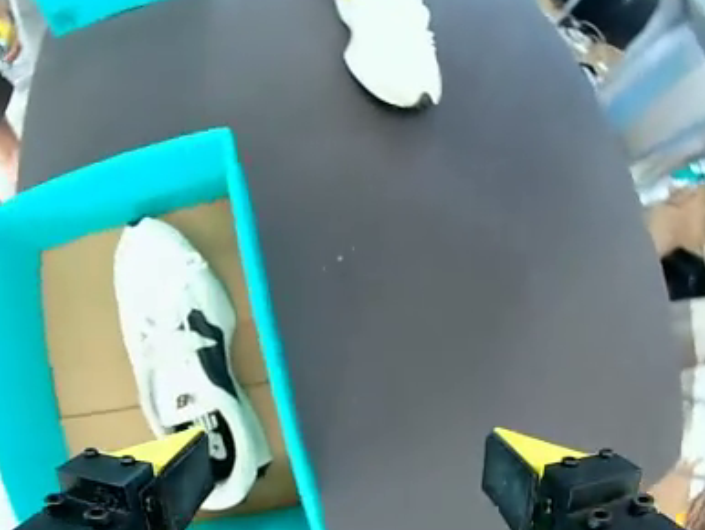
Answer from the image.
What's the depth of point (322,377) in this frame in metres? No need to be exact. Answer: Close to 0.41 m.
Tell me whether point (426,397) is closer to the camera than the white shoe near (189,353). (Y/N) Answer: N
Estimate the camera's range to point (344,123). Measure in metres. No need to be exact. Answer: I'd say 0.48 m.
